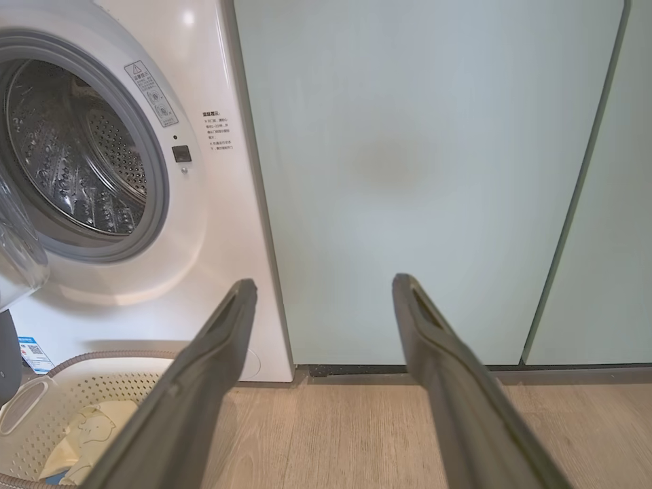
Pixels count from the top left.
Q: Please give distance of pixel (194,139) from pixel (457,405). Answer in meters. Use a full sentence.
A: The Euclidean distance from pixel (194,139) to pixel (457,405) measures 0.456 metres.
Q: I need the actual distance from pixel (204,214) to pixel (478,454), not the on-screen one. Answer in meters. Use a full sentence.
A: A string stretched from pixel (204,214) to pixel (478,454) would measure 0.481 metres.
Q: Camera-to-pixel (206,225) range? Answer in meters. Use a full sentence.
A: Measured from the camera, pixel (206,225) is 0.489 metres away.
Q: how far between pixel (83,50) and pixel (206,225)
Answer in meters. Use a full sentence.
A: Going straight from pixel (83,50) to pixel (206,225) covers 0.260 metres.
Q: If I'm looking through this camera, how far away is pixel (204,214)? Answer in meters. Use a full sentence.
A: Pixel (204,214) appears at a camera distance of 0.487 metres.
